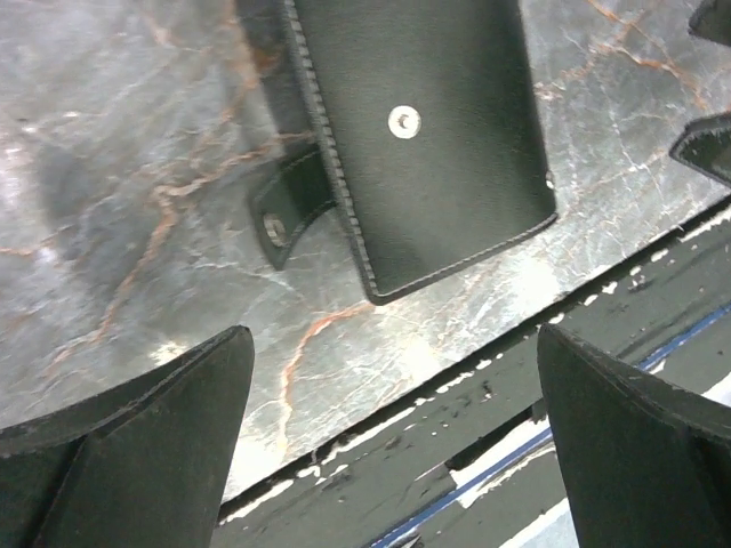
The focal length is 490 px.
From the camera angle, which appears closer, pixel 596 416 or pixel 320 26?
pixel 596 416

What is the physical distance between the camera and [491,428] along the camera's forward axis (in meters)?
0.231

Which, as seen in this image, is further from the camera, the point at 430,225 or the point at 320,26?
the point at 430,225

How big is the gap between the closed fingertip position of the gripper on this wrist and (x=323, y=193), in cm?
5.2

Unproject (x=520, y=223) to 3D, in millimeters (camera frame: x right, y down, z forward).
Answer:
(53, -18, 167)

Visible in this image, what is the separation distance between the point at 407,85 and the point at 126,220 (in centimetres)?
8.9

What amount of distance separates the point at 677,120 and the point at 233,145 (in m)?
0.192

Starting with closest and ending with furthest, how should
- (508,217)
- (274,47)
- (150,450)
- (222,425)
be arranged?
1. (150,450)
2. (222,425)
3. (274,47)
4. (508,217)

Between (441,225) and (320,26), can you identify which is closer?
(320,26)

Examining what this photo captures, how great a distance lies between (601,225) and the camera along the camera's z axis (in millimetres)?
214

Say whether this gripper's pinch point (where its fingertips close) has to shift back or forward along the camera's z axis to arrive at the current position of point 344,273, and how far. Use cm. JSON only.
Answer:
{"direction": "forward", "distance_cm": 2.7}

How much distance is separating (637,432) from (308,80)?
111 millimetres

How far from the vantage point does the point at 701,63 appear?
0.205m

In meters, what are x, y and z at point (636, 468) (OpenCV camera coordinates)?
(0.048, 0.035, 0.084)

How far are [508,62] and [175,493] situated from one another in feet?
0.479

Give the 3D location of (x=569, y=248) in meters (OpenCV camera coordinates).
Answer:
(0.090, -0.011, 0.212)

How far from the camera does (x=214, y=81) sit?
0.142m

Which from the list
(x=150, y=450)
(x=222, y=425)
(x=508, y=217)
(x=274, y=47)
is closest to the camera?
(x=150, y=450)

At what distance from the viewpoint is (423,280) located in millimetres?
160

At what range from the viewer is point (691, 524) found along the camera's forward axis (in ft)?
0.222

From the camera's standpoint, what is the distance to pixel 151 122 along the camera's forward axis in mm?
140

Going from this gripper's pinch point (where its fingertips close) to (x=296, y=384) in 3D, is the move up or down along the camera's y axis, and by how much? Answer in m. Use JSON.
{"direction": "down", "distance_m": 0.022}

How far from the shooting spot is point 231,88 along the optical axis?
0.473ft

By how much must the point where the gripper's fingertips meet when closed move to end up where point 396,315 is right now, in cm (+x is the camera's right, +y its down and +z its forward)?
(0.4, -0.3, 4.1)

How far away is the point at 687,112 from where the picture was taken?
0.211 metres

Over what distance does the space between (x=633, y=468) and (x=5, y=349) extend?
0.162 m

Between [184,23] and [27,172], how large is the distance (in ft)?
0.186
